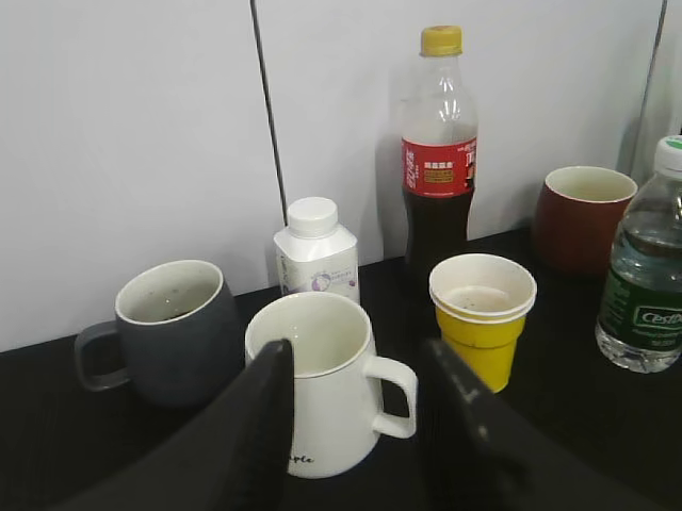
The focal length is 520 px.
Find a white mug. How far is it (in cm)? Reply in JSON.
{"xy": [320, 390], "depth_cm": 29.3}
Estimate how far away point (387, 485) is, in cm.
31.8
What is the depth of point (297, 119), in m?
0.440
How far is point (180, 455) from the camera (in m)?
0.067
